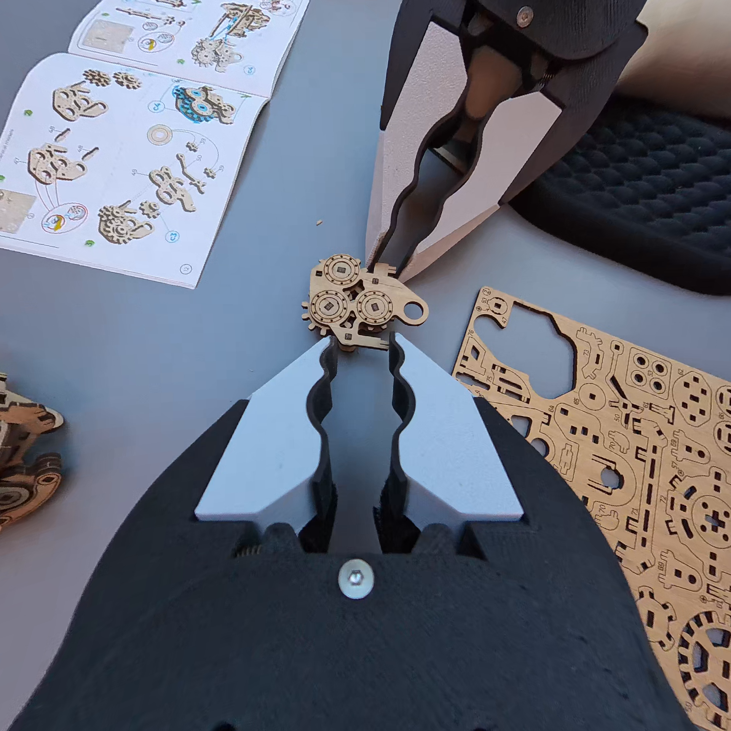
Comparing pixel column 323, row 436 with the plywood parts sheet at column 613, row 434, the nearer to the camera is pixel column 323, row 436.
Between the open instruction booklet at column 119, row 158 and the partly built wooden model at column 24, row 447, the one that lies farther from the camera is the open instruction booklet.
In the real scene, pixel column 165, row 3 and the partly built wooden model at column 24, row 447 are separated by 12.9 inches, point to point.
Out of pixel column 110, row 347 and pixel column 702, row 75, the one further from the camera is pixel column 702, row 75.
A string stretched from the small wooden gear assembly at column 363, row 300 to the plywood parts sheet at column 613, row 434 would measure 5.9 inches.
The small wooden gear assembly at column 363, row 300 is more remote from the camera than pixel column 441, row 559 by 4.1 inches.
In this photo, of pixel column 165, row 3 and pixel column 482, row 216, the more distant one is pixel column 165, row 3.
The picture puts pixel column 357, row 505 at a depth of 5.8 inches.
